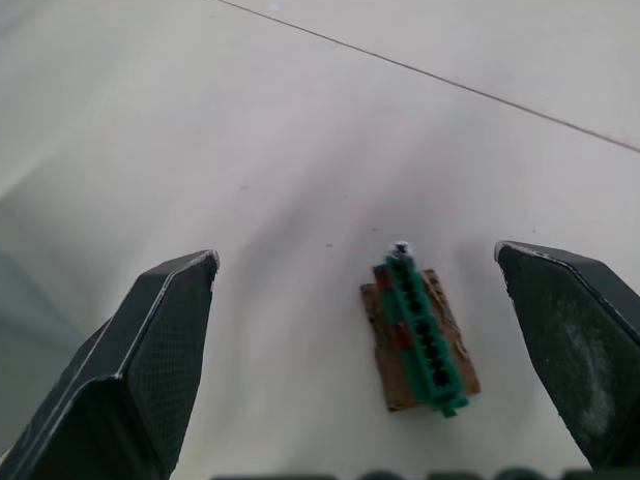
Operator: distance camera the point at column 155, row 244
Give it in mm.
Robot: Around 157 millimetres.
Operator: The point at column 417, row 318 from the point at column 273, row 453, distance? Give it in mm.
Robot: Around 55 millimetres.
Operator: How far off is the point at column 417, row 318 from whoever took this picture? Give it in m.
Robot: Around 0.114 metres.
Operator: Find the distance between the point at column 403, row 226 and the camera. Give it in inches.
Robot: Around 5.9 inches.
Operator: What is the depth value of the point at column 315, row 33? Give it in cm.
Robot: Around 22.5 centimetres.
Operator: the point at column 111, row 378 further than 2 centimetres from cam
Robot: Yes.
